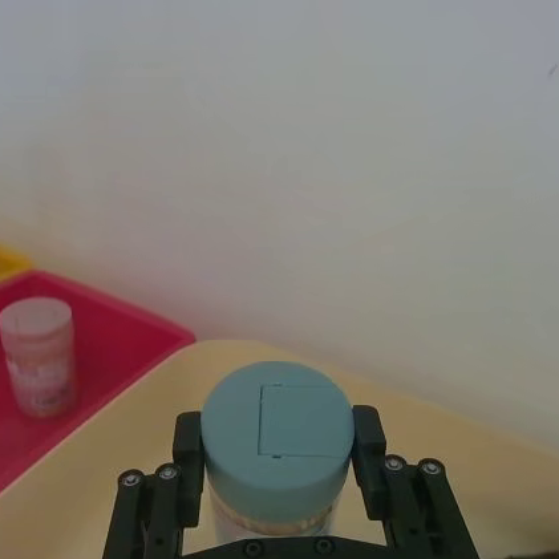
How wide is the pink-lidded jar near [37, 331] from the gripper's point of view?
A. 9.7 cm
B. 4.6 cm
B. 4.6 cm
